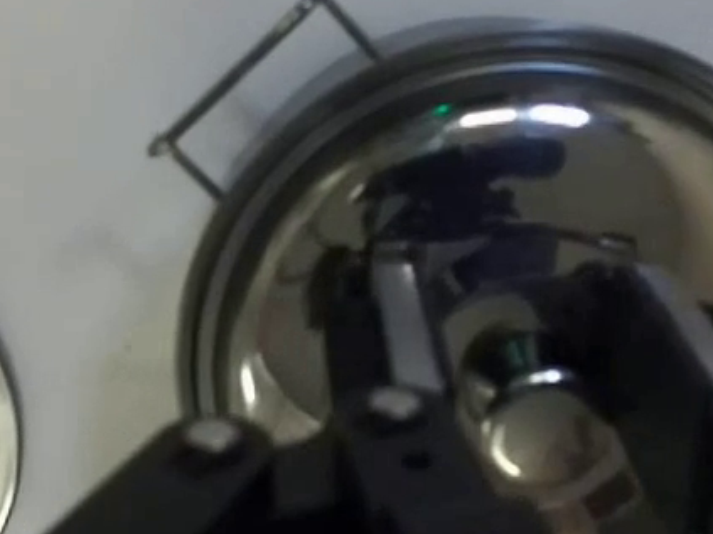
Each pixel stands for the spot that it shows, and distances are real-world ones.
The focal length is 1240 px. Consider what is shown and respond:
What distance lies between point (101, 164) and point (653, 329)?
103mm

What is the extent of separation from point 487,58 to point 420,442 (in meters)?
0.074

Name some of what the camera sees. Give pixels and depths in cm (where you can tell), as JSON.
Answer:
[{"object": "thin wire handle", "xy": [238, 73]}, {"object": "shiny knob", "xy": [546, 438], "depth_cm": 17.6}]

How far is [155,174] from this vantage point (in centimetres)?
21.2

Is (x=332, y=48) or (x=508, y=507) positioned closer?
(x=508, y=507)

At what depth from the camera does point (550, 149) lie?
0.180 m

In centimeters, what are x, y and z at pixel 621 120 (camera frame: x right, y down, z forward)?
(3.8, -2.1, 18.0)

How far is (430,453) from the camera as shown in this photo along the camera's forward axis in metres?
0.121

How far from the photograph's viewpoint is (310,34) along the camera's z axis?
0.204 meters

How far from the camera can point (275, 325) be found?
185 mm

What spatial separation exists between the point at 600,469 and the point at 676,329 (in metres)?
0.039

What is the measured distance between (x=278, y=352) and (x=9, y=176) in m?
0.061

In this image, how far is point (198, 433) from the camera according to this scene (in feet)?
0.396

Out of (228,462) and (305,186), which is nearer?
(228,462)

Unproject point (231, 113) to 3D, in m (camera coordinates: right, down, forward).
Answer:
(-0.021, -0.026, 0.209)

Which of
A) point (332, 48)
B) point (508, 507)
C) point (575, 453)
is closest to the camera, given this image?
point (508, 507)

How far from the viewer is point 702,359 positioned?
0.140 meters

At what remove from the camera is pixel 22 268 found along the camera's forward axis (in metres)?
0.216
